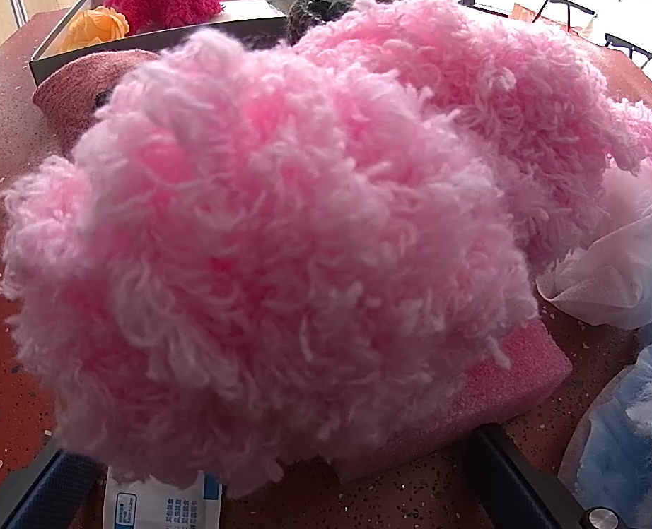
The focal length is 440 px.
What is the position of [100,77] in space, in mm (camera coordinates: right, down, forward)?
(-79, -70, 132)

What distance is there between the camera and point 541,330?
0.112 meters

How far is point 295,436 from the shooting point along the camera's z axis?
0.057 m

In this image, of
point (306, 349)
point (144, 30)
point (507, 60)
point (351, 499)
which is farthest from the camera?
point (144, 30)

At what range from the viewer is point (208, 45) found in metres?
0.051

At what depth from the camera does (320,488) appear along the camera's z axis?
101 mm

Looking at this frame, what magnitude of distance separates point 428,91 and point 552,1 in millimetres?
1837

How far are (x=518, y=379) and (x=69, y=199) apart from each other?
0.107 meters

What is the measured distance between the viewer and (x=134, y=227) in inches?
1.88

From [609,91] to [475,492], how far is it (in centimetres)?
36.7

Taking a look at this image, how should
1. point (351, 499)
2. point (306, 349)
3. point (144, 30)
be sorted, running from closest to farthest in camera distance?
point (306, 349), point (351, 499), point (144, 30)

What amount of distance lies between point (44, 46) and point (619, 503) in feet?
1.186

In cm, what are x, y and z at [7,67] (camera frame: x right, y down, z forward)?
(-27.4, -18.5, 28.1)

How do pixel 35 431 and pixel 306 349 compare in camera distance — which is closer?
pixel 306 349

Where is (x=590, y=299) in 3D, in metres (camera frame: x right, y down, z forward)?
(0.081, 0.009, 0.116)

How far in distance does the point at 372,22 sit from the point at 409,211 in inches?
1.85

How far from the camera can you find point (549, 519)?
0.067 metres

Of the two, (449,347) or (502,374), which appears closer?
(449,347)

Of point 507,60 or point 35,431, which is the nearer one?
point 507,60

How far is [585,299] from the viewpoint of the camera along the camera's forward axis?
0.383ft

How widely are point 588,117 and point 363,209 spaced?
0.206ft

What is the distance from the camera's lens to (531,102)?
73 mm

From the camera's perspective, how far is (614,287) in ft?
0.358
